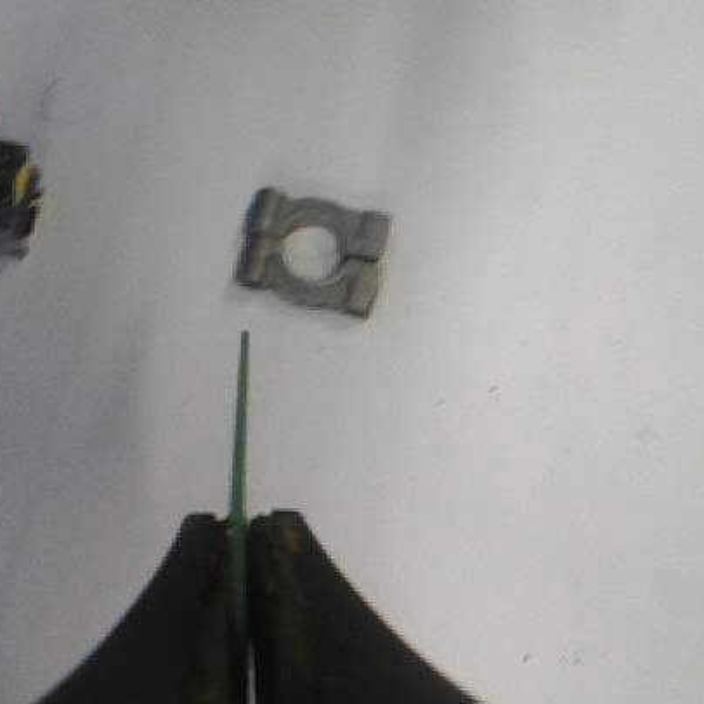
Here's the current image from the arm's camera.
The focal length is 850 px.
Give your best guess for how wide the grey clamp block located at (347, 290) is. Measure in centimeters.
5 centimeters.
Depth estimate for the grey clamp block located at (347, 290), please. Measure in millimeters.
312 millimeters.
